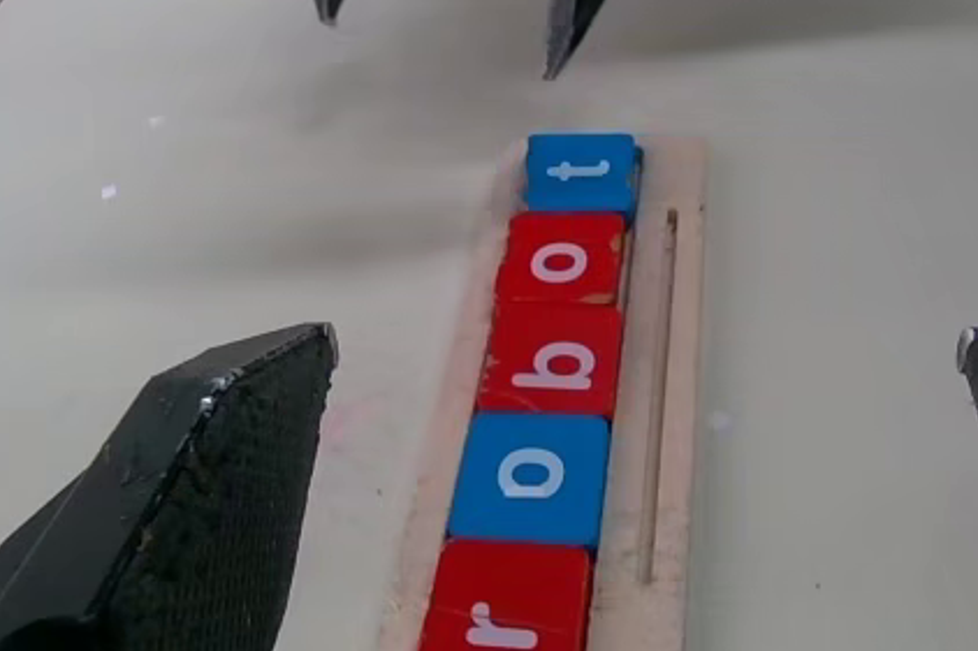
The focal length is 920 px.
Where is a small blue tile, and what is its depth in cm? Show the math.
Location: (531, 483)
Edge pixels: (462, 471), (603, 483)
Span in pixels = sqrt((603 - 462)**2 + (483 - 471)**2) = 142 px
Physical span ~ 3.0 cm
Depth = focal length * physical span / span in pixels = 920 * 3.0 / 142 = 19.4 cm
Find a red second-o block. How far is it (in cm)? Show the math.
Location: (552, 360)
Edge pixels: (487, 354), (617, 362)
Span in pixels = sqrt((617 - 487)**2 + (362 - 354)**2) = 130 px
Physical span ~ 3.0 cm
Depth = focal length * physical span / span in pixels = 920 * 3.0 / 130 = 21.2 cm
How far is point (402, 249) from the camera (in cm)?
24.8
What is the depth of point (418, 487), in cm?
19.8
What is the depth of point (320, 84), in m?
0.30
